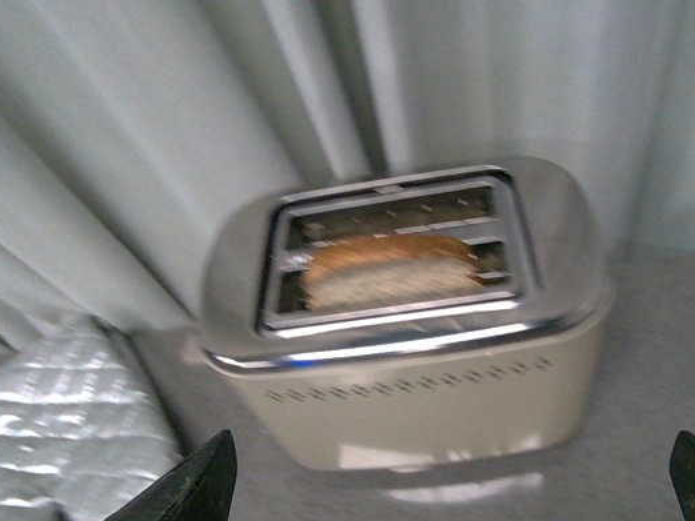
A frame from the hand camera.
How much more must the gripper move forward for its fingers to be level with the toaster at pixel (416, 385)? Give it in inches. A rough figure will do. Tell me briefly. 7 inches ahead.
how far do the fingers have to go forward to get to the bread
Give it in inches. A rough figure will do. Tell me briefly. 7 inches more.
Operator question: is the bread to the gripper's left in this view? (Y/N) Y
